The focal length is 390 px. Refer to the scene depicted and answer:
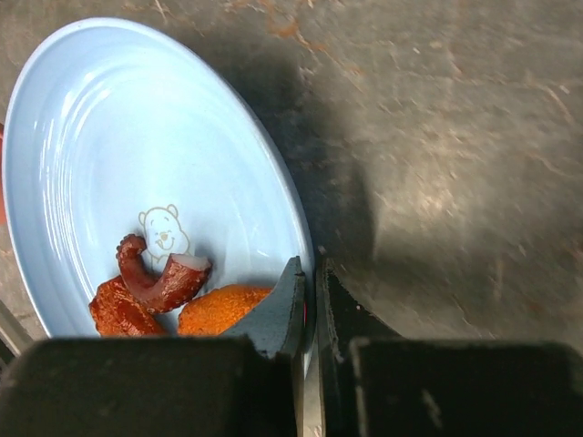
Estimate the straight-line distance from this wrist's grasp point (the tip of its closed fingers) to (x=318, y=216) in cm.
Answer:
2.0

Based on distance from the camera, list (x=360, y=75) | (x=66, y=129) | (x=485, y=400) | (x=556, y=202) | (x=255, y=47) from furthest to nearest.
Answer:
1. (x=66, y=129)
2. (x=255, y=47)
3. (x=360, y=75)
4. (x=556, y=202)
5. (x=485, y=400)

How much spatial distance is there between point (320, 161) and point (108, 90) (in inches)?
4.33

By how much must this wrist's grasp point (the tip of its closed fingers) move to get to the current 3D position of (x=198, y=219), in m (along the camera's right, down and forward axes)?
(-0.051, -0.017, 0.035)

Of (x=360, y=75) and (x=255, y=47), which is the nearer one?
(x=360, y=75)

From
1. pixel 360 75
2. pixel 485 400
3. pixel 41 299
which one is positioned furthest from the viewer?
pixel 41 299

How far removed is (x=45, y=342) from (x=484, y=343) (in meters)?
0.04

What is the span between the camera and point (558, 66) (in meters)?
0.10

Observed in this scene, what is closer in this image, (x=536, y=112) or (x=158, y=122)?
(x=536, y=112)

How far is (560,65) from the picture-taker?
100 mm

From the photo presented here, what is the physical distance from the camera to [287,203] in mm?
125

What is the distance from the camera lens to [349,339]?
74mm

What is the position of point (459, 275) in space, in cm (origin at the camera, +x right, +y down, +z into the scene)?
(5.5, 1.8, 12.4)

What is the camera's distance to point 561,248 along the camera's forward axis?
105 millimetres

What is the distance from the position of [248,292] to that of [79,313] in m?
0.14

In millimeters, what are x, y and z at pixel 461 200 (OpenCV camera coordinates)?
(54, -6, 120)

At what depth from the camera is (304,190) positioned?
0.16 meters

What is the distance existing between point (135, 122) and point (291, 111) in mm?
81

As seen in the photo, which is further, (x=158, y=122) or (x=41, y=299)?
(x=41, y=299)

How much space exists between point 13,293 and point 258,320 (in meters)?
0.41

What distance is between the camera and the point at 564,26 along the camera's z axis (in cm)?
9.8

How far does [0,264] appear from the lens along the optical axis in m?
0.41

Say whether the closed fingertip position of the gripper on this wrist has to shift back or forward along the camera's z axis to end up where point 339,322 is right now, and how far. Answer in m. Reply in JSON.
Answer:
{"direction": "back", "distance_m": 0.065}

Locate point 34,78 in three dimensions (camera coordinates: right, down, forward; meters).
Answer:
(-0.119, -0.065, 0.189)

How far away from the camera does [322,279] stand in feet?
0.38

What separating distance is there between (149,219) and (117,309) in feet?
0.17

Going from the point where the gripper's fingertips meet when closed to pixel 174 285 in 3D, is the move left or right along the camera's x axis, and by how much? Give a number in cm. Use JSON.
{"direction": "left", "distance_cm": 6.0}
